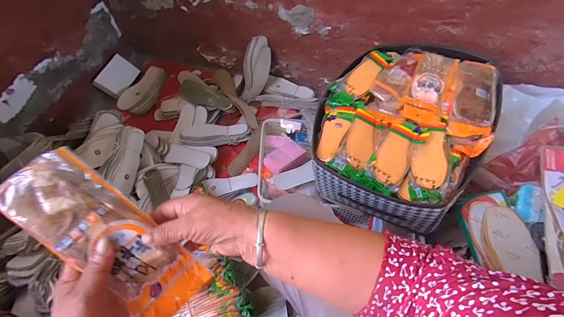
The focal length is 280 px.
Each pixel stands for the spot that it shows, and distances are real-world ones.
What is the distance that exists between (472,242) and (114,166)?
0.889 meters

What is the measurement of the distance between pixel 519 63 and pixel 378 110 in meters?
0.554

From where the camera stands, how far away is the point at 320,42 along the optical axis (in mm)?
941

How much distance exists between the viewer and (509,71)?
2.838 ft

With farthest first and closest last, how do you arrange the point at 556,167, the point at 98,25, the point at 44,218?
1. the point at 98,25
2. the point at 556,167
3. the point at 44,218

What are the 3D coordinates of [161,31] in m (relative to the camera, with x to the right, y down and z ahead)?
(-0.473, -0.497, 1.084)

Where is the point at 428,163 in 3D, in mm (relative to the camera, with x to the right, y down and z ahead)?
(302, 11, 571)

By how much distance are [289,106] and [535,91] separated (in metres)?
0.756

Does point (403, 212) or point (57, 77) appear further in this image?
point (57, 77)

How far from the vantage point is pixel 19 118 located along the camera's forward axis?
0.819 m

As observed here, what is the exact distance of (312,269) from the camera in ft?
0.923

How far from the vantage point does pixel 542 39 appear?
77.4cm

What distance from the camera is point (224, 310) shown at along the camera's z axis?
615mm

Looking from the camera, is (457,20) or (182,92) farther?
(182,92)

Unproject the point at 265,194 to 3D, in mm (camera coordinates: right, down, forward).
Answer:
(-48, 107, 815)

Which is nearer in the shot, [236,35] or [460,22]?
[460,22]

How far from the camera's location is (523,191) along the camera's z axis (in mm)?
564

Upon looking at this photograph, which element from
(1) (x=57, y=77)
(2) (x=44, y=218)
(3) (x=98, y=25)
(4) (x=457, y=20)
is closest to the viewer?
(2) (x=44, y=218)

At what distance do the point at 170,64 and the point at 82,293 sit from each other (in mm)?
1129

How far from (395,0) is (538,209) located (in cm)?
62.2

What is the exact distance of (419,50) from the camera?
2.412ft

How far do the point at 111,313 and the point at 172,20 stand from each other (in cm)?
103.0

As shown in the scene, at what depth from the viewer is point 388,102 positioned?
25.85 inches
